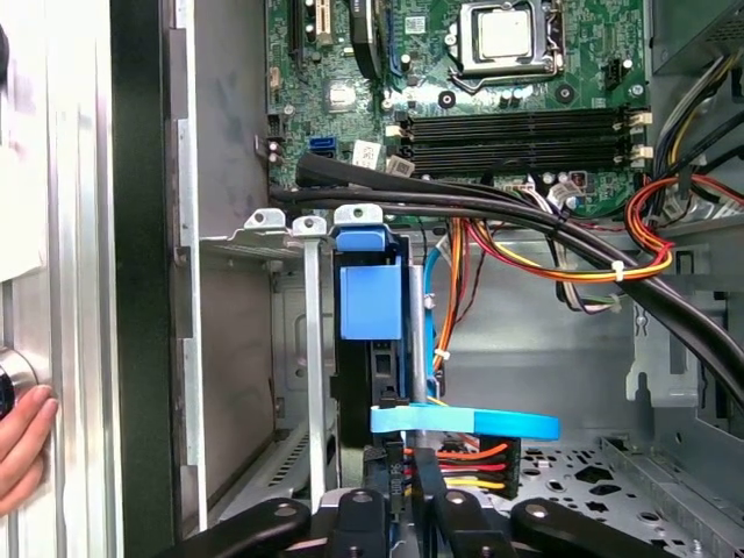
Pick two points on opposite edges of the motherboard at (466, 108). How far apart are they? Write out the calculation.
Real size ≈ 23.8 cm
Edges: (269, 108), (642, 108)
Apparent size = 642 - 269 = 373 px
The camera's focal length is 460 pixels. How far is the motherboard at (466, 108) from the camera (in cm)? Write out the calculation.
Depth = focal length * real size / apparent size = 460 * 23.8 / 373 = 29.4 cm
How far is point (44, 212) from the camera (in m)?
0.343
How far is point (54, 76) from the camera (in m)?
0.345
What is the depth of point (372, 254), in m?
0.168
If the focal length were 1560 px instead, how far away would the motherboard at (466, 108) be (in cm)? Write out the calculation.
Depth = focal length * real size / apparent size = 1560 * 23.8 / 373 = 99.5 cm
